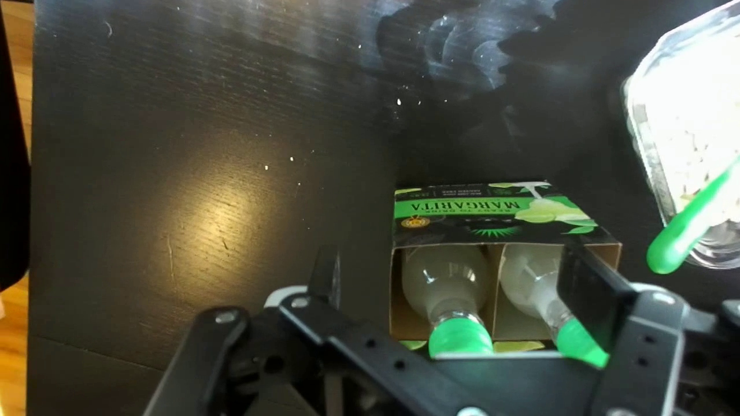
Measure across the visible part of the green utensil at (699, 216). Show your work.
True span: about 1.6 cm
Edge pixels: (686, 205), (710, 225)
Apparent span = sqrt((710 - 686)^2 + (225 - 205)^2) = 31 px
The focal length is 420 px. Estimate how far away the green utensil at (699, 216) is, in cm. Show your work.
Distance from the camera = focal length * true span / apparent span = 420 * 1.6 / 31 = 21.7 cm
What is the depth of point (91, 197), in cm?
33.5
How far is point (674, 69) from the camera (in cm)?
23.3
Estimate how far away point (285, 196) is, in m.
0.325
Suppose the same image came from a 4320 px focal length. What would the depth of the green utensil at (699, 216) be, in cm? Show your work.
Distance from the camera = focal length * true span / apparent span = 4320 * 1.6 / 31 = 223.0 cm
